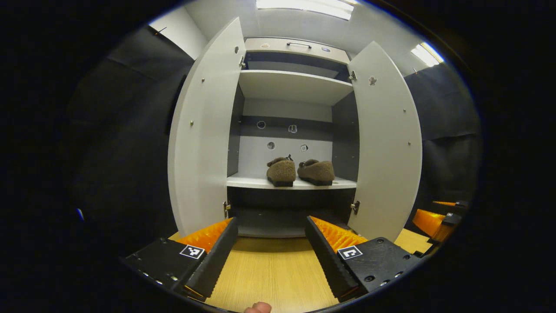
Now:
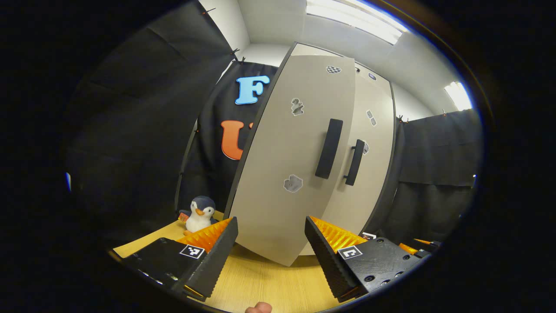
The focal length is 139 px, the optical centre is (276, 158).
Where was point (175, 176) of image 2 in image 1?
hidden
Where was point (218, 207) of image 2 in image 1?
hidden
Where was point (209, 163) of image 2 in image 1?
hidden
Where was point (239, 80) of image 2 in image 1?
hidden
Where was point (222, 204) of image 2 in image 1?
hidden
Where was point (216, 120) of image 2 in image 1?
hidden
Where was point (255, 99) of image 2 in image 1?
hidden
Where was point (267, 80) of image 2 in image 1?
hidden
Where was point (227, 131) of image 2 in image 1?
hidden
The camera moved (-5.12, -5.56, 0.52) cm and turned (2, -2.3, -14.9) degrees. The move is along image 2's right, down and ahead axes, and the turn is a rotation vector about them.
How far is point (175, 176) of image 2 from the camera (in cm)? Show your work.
Match in image 1: hidden, so can't triangulate
Estimated depth: about 88.1 cm
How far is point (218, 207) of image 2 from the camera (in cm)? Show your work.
Match in image 1: hidden, so can't triangulate
Estimated depth: about 99.4 cm
